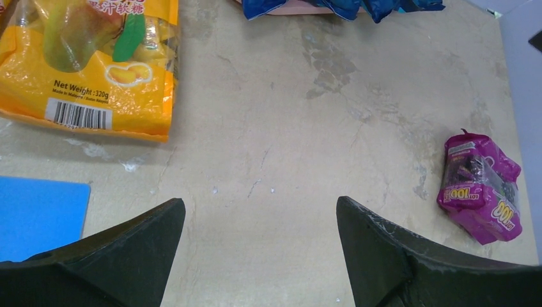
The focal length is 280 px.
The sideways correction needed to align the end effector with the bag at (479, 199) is 31 centimetres right.
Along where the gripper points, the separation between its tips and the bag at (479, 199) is 15 centimetres.
